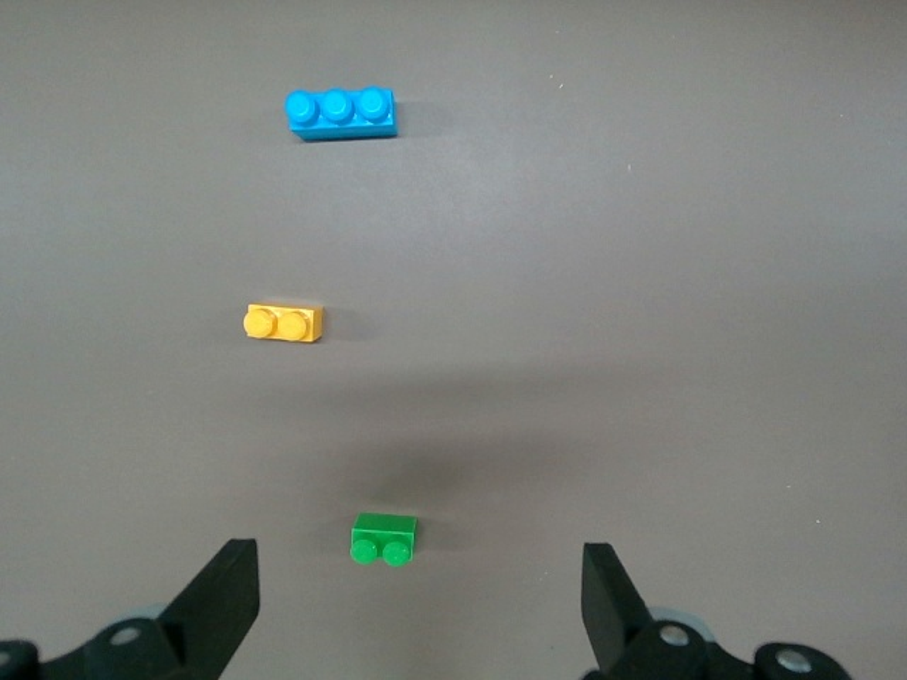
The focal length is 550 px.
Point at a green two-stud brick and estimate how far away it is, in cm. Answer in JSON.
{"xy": [384, 539], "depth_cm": 55.8}
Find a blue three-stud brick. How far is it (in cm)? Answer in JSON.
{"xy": [342, 112], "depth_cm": 48.1}
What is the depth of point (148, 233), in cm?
54.0
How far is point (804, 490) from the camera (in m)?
0.586
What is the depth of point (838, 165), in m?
0.536
